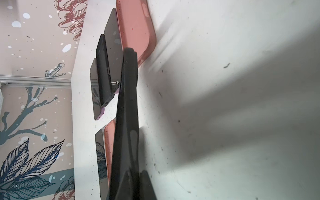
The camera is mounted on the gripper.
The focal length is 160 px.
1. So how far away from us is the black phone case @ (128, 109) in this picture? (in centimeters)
approximately 11.1 centimeters
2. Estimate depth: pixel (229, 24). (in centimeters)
approximately 12.2 centimeters
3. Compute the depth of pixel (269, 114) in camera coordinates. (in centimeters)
approximately 10.5 centimeters
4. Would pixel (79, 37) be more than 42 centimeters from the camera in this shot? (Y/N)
Y
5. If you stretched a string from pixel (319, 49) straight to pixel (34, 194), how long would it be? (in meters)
approximately 0.933 meters
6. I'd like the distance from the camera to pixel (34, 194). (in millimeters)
approximately 635 millimeters
